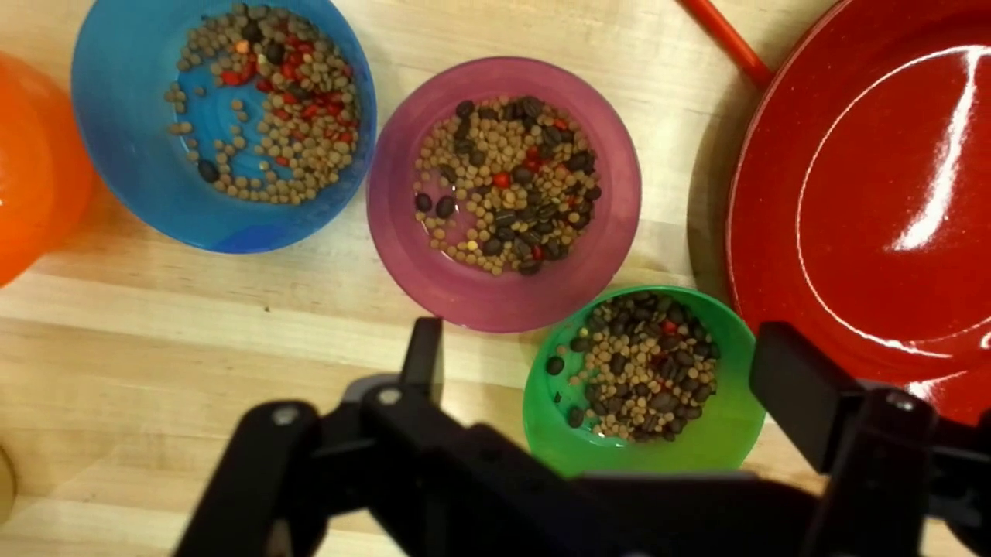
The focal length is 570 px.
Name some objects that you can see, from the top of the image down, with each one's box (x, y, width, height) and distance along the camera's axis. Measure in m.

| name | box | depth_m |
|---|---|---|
| blue bowl | [71, 0, 306, 253] | 0.251 |
| red pan | [726, 0, 265, 423] | 0.300 |
| black bean | [264, 42, 21, 23] | 0.261 |
| purple bowl | [367, 57, 274, 276] | 0.281 |
| black bean | [197, 159, 24, 24] | 0.276 |
| green bowl | [523, 285, 242, 192] | 0.292 |

